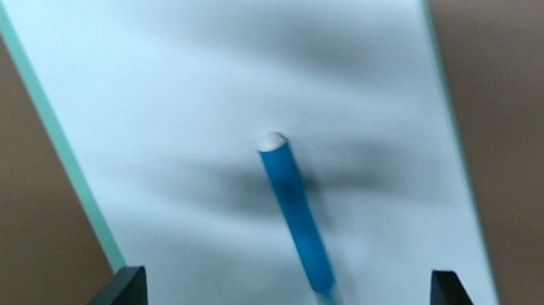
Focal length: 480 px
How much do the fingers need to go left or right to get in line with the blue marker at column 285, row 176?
Left by 1.0 centimeters
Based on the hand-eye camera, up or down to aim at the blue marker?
Up
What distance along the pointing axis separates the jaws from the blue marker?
About 10.2 centimeters
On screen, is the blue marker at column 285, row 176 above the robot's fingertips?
Yes
